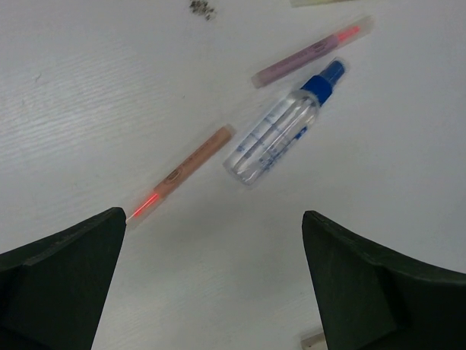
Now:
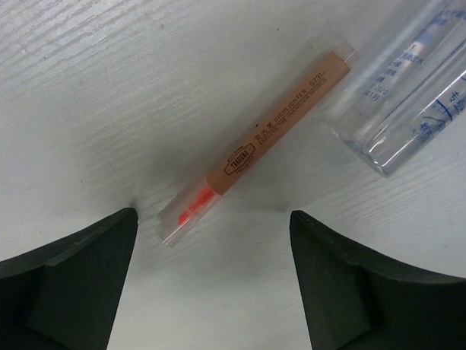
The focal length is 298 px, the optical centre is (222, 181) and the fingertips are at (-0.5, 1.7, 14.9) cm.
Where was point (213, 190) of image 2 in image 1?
[158, 194]
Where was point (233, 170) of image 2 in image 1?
[170, 182]
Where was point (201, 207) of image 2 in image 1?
[149, 207]
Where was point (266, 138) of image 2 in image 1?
[188, 166]
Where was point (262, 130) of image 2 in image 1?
[186, 161]
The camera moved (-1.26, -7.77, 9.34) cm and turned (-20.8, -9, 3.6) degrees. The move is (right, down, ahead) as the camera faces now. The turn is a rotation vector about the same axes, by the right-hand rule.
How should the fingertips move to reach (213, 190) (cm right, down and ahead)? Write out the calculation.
Match in image 1: (158, 194)
Lens distortion: small
Corrected for the turn = (158, 194) rotated by (20.8, 9, -3.6) degrees = (202, 86)
Parallax in y = 86 - 190 = -104 px
Pixels from centre = 86 - 181 = -95 px
Depth = (focal length * move down - pixels from centre * move ahead) / parallax = (298 * (-7.77) - (-95) * 9.34) / (-104) = (-2315.46 - (-887.3)) / (-104) = -1428.16 / (-104) = 13.7 cm
Right of the camera = (x - centre x) * depth / focal length = (213 - 222) * 13.7 / 298 = -0.4 cm
Down from the camera = (y - centre y) * depth / focal length = (190 - 181) * 13.7 / 298 = 0.4 cm
Offset = (right, down, depth) - fingertips = (-0.4, 0.4, 13.7) - (-0.5, 1.7, 14.9) = (0.1, -1.3, -1.2) cm
Would the fingertips close on that exact spot? maybe
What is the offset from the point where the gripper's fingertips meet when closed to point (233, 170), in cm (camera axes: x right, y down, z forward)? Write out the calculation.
Match in image 1: (170, 182)
Lens distortion: small
Corrected for the turn = (170, 182) rotated by (20.8, 9, -3.6) degrees = (213, 72)
Parallax in y = 72 - 170 = -98 px
Pixels from centre = 72 - 181 = -109 px
Depth = (focal length * move down - pixels from centre * move ahead) / parallax = (298 * (-7.77) - (-109) * 9.34) / (-98) = (-2315.46 - (-1018.06)) / (-98) = -1297.4 / (-98) = 13.2 cm
Right of the camera = (x - centre x) * depth / focal length = (233 - 222) * 13.2 / 298 = 0.5 cm
Down from the camera = (y - centre y) * depth / focal length = (170 - 181) * 13.2 / 298 = -0.5 cm
Offset = (right, down, depth) - fingertips = (0.5, -0.5, 13.2) - (-0.5, 1.7, 14.9) = (1.0, -2.2, -1.7) cm
Would the fingertips close on that exact spot? no
